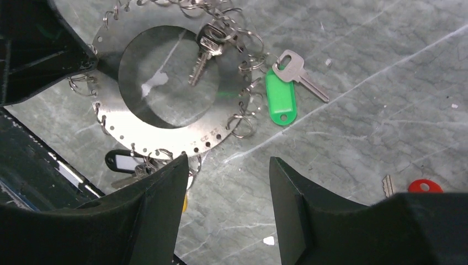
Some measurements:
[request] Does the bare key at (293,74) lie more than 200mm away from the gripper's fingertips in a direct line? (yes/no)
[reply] no
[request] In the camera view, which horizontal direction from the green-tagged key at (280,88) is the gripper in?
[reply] left
